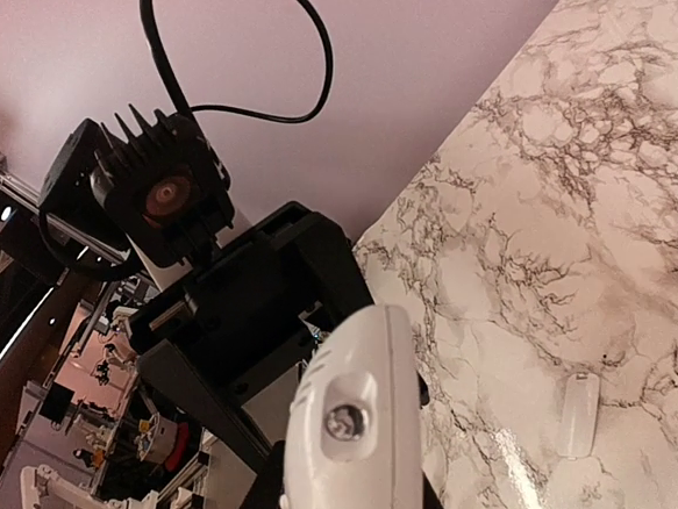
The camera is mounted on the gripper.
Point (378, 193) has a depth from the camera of 746 mm.
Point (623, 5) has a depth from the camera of 386 mm.
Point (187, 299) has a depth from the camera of 154 mm.
